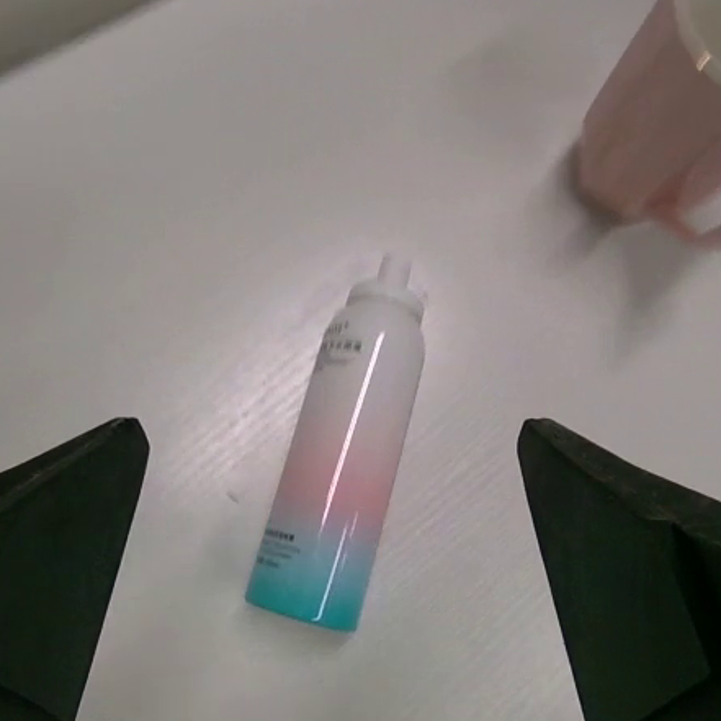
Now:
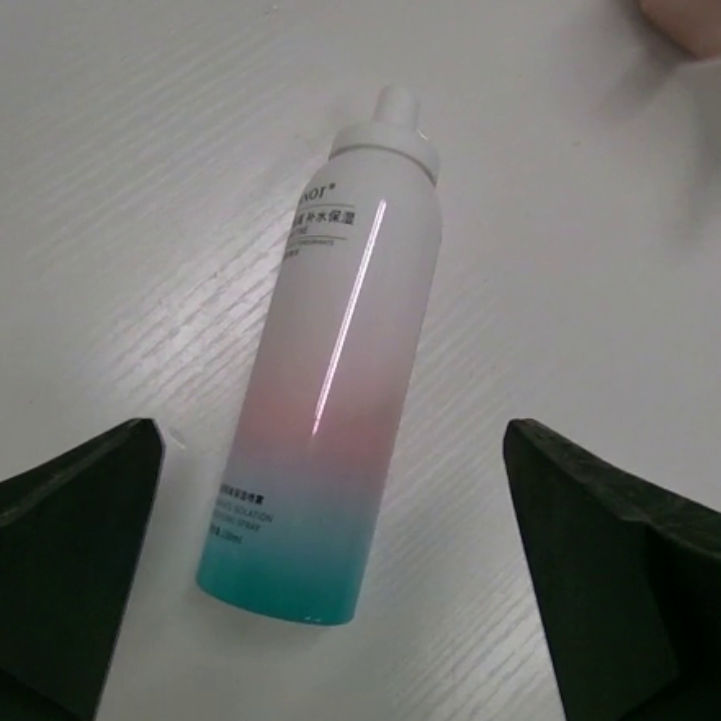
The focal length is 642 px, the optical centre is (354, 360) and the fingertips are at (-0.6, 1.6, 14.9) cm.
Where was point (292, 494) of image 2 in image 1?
[314, 534]
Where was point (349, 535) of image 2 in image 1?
[356, 563]
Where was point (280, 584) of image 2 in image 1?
[305, 596]
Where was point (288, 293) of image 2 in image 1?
[315, 397]
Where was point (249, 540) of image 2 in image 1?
[284, 566]
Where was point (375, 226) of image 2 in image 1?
[375, 352]
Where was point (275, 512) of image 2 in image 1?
[302, 546]
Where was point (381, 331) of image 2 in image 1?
[380, 427]
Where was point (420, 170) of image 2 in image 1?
[409, 313]
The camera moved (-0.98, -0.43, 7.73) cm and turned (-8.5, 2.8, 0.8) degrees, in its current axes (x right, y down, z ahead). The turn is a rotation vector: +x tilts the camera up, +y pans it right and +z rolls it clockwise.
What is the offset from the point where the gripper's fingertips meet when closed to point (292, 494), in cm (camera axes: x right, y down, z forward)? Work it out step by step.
Match in image 1: (314, 534)
Lens distortion: small
Without the rotation = (314, 534) rotated by (8.5, -2.8, -0.8) degrees = (286, 436)
Parallax in y = 436 − 494 = -58 px
Pixels from centre = 436 − 360 = 76 px
Depth = (focal length × move down − pixels from centre × move ahead) / parallax = (642 × (-0.43) − 76 × 7.73) / (-58) = (-276.06 − 587.48) / (-58) = -863.54 / (-58) = 14.9 cm
Right of the camera = (x − centre x) × depth / focal length = (292 − 354) × 14.9 / 642 = -1.4 cm
Down from the camera = (y − centre y) × depth / focal length = (494 − 360) × 14.9 / 642 = 3.1 cm
Offset = (right, down, depth) − fingertips = (-1.4, 3.1, 14.9) − (-0.6, 1.6, 14.9) = (-0.8, 1.5, 0.0) cm
Between the fingers? yes
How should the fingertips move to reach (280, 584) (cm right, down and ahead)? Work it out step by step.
Match in image 1: (305, 596)
Lens distortion: small
Without the rotation = (305, 596) rotated by (8.5, -2.8, -0.8) degrees = (278, 494)
Parallax in y = 494 − 584 = -90 px
Pixels from centre = 494 − 360 = 134 px
Depth = (focal length × move down − pixels from centre × move ahead) / parallax = (642 × (-0.43) − 134 × 7.73) / (-90) = (-276.06 − 1035.82) / (-90) = -1311.88 / (-90) = 14.6 cm
Right of the camera = (x − centre x) × depth / focal length = (280 − 354) × 14.6 / 642 = -1.7 cm
Down from the camera = (y − centre y) × depth / focal length = (584 − 360) × 14.6 / 642 = 5.1 cm
Offset = (right, down, depth) − fingertips = (-1.7, 5.1, 14.6) − (-0.6, 1.6, 14.9) = (-1.1, 3.5, -0.3) cm
Between the fingers? no
